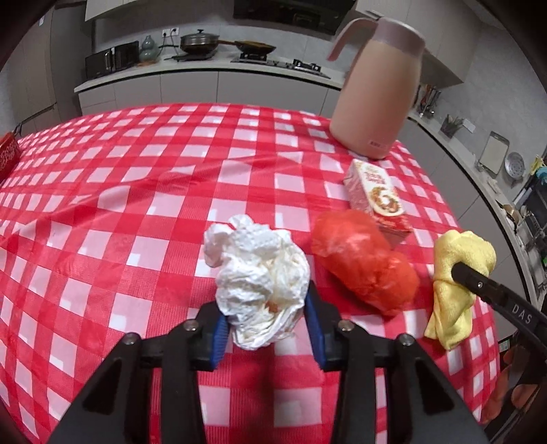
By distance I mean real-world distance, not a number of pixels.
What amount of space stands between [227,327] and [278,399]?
2.82 inches

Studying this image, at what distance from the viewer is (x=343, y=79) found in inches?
51.81

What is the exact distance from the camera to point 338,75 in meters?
1.400

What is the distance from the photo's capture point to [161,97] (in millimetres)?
1166

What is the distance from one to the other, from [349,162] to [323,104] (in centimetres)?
134.4

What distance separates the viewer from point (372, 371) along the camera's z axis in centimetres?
5.1

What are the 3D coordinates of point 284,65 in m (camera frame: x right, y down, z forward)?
(0.131, -1.215, 1.152)

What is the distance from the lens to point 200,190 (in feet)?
0.684

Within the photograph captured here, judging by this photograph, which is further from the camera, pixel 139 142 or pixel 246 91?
pixel 246 91

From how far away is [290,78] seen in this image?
1148mm

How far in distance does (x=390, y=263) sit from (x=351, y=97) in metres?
0.280

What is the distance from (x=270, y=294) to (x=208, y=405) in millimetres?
93

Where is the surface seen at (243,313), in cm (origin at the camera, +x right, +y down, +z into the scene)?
(-1.1, 3.8, 9.3)

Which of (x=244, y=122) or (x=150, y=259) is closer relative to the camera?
(x=150, y=259)

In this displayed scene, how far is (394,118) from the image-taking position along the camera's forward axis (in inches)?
10.05

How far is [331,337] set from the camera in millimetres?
74

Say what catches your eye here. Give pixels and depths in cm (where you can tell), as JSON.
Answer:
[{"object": "crumpled white paper towel", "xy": [260, 273], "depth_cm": 9.2}, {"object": "red box", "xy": [9, 154]}, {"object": "red checked tablecloth", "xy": [137, 191], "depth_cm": 18.6}, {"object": "tall pink thermos jug", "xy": [376, 92], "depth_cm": 23.2}, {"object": "crumpled red plastic bag", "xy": [362, 263], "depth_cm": 12.8}]

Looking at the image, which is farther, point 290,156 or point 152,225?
point 290,156
